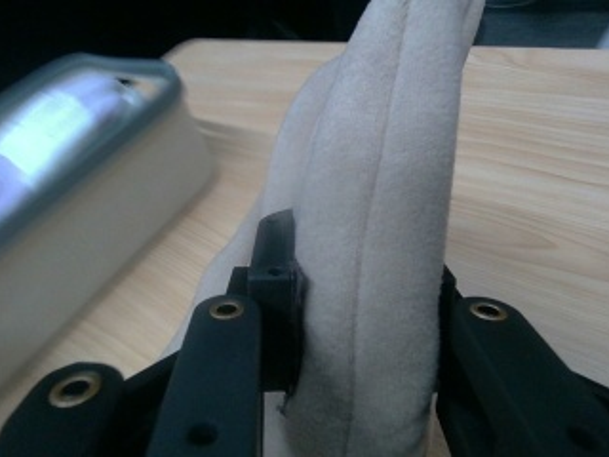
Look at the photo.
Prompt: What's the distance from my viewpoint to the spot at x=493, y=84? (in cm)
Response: 31

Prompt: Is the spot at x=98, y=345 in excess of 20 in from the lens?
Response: No.

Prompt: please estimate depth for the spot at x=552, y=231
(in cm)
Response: 22

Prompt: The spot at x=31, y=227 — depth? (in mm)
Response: 223

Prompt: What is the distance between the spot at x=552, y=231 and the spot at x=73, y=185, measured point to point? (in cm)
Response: 26

